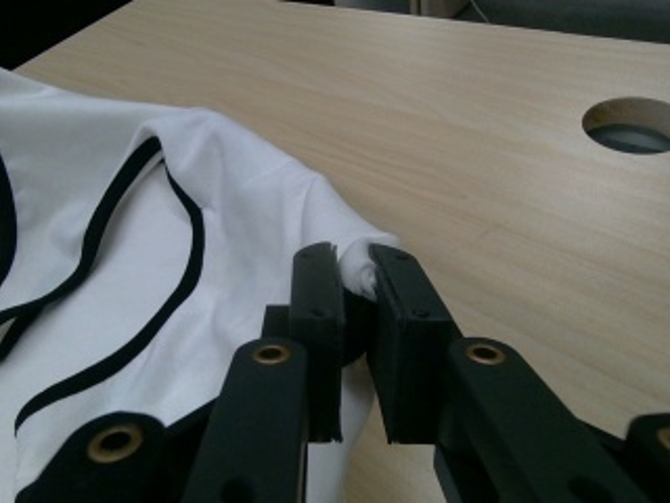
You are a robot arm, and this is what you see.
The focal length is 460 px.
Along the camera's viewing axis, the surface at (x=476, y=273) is 207mm out.
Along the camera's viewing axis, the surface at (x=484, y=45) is 330mm out.
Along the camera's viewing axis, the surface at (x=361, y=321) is 94mm out.
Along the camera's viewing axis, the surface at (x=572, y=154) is 246mm out.
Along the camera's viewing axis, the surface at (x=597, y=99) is 271mm out.
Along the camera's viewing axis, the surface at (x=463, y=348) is 73mm out.
